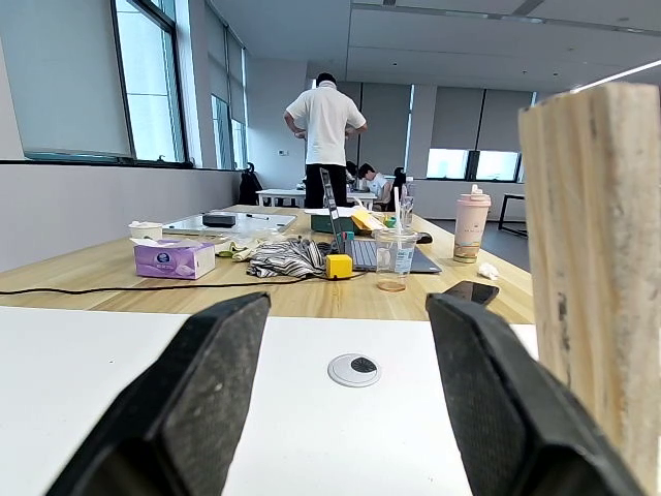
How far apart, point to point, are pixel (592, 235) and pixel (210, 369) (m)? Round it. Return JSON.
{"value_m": 0.11}
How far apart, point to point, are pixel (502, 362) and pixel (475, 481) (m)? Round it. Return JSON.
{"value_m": 0.03}
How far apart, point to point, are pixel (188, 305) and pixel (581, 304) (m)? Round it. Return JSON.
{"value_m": 0.52}
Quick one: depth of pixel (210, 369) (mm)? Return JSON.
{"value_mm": 63}
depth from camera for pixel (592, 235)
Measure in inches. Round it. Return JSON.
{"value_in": 4}
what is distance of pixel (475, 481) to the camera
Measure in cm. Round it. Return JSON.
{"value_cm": 7}
